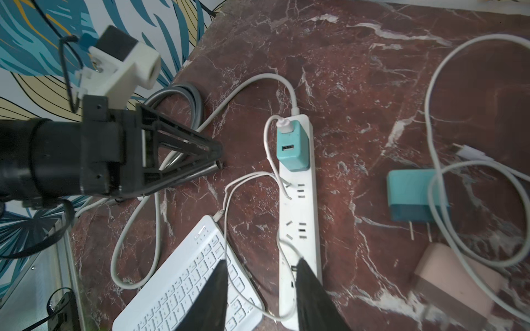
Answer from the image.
Comparing the power strip at (299, 216) with the teal cube-shaped USB charger at (407, 183), the fingertips are nearer to the power strip.
